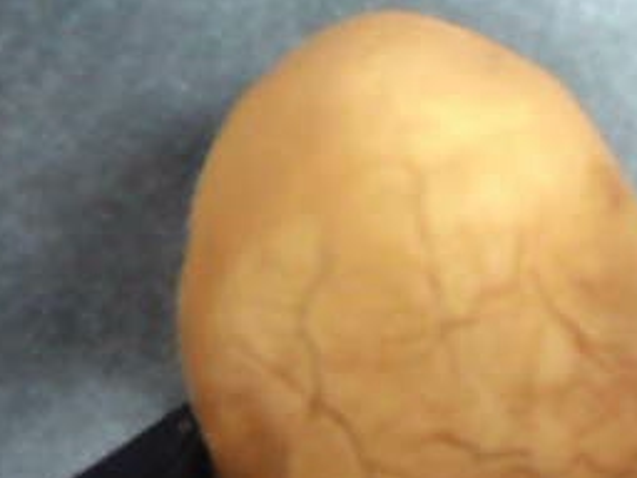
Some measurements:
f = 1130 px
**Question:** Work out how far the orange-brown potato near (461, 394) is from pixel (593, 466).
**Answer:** 1.4 cm

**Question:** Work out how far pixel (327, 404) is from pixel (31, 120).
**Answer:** 6.9 cm

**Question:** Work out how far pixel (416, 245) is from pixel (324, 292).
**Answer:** 1.0 cm

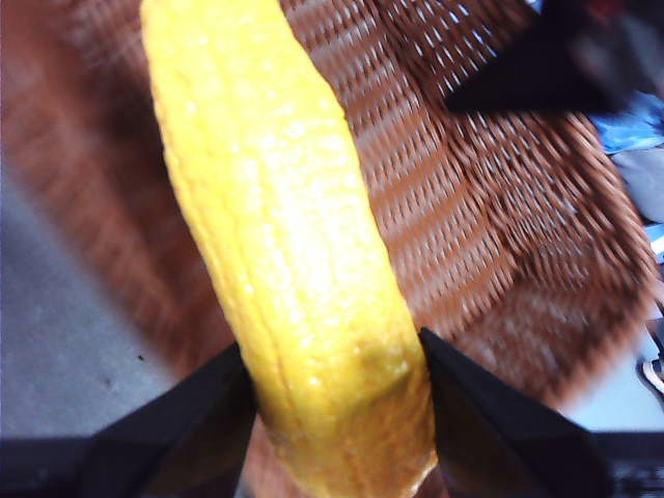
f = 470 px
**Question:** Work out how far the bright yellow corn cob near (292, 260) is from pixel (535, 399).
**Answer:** 6.7 cm

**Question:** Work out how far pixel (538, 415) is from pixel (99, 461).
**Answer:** 9.2 cm

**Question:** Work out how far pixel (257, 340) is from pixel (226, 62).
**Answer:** 7.0 cm

